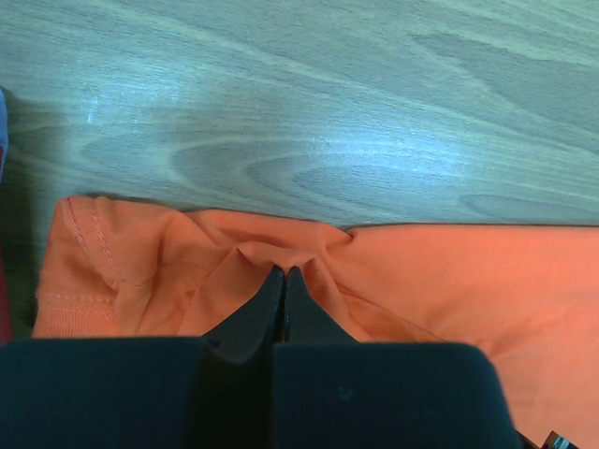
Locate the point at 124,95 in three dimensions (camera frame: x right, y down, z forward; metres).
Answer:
(-0.074, -0.055, 0.151)

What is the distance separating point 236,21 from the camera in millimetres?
154

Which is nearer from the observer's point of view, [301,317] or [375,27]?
[301,317]

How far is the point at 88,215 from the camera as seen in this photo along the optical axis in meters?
0.151

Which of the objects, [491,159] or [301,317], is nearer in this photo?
[301,317]

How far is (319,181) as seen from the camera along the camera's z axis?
0.591ft

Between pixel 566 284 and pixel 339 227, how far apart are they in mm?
158

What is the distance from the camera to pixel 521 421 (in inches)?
9.94

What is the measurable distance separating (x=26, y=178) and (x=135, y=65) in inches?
2.56

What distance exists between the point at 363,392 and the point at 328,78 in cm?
16.1

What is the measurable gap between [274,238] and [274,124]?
53mm

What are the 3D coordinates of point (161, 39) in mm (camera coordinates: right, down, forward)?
(-58, -78, 149)

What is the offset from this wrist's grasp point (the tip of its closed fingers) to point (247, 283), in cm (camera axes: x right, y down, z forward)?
(-1.9, 0.7, 2.2)

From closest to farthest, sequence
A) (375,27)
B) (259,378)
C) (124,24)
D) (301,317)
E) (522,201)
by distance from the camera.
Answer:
(259,378), (301,317), (124,24), (375,27), (522,201)

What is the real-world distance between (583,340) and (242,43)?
28.4 centimetres

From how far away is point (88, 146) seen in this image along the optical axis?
0.502ft

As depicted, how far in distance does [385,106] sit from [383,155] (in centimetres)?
2.4

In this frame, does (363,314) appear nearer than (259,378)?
No

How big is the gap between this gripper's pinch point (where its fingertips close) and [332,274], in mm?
42

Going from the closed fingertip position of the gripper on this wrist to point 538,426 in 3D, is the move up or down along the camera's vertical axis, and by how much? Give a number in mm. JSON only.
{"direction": "down", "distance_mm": 121}

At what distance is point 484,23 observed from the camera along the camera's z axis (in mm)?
180

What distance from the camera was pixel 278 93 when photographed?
0.542 ft

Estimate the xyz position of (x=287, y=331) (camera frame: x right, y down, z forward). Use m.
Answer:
(-0.003, 0.023, 0.083)

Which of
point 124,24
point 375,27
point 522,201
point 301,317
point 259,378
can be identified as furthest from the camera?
point 522,201

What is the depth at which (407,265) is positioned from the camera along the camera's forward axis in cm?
19.8

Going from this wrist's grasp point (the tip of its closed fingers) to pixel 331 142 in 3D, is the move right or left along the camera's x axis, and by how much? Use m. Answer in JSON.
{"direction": "right", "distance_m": 0.021}

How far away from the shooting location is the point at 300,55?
0.164 metres
